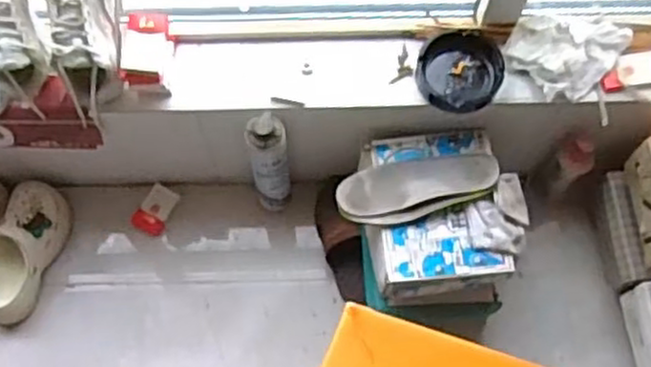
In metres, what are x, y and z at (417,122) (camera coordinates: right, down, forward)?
(0.162, -0.107, 1.275)

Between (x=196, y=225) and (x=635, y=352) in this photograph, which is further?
(x=196, y=225)

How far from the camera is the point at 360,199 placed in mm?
1190

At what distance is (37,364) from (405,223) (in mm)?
717

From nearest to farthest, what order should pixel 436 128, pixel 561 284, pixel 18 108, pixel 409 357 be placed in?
pixel 409 357
pixel 18 108
pixel 436 128
pixel 561 284

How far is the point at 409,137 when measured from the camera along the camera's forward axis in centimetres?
125.5

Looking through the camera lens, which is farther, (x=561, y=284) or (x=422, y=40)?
(x=561, y=284)

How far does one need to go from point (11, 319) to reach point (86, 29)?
596 millimetres

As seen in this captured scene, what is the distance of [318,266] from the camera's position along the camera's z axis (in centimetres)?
136.5

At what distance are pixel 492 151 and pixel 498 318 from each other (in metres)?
0.316

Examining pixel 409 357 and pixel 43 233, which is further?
pixel 43 233

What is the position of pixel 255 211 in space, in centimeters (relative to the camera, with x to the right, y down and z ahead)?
(-13.7, 5.5, 141.1)

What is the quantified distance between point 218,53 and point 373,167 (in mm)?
322

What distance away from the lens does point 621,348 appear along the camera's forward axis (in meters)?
1.304

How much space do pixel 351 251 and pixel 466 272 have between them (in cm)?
24.0

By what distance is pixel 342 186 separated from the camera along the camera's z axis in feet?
3.926

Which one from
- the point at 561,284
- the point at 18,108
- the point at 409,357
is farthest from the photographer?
the point at 561,284

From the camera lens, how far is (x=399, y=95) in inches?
45.78

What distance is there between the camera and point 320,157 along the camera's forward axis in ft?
4.412

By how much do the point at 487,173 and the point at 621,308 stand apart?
390 millimetres

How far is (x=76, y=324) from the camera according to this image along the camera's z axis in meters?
1.342

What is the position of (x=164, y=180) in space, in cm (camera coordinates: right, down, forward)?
(-31.5, -0.6, 141.6)

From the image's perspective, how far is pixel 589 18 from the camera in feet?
3.818
